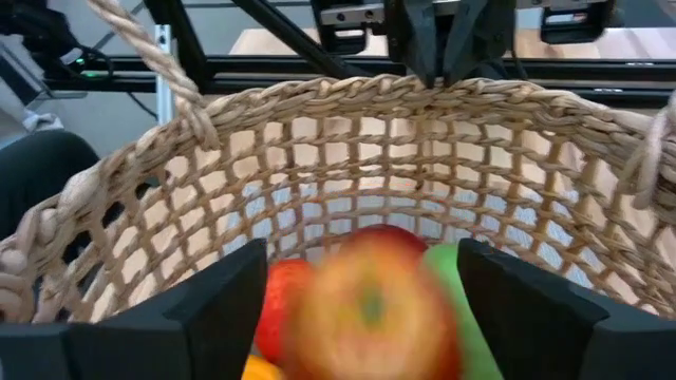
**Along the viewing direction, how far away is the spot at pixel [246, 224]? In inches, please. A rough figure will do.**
11 inches.

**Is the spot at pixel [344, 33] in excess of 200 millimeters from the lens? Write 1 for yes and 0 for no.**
1

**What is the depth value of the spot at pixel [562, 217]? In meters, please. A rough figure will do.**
0.22 meters.

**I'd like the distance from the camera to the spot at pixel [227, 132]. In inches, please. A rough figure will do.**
8 inches.

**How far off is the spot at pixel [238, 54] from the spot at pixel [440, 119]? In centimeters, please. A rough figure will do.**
44 centimeters.

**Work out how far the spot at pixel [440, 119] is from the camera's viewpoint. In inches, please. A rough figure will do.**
9 inches.

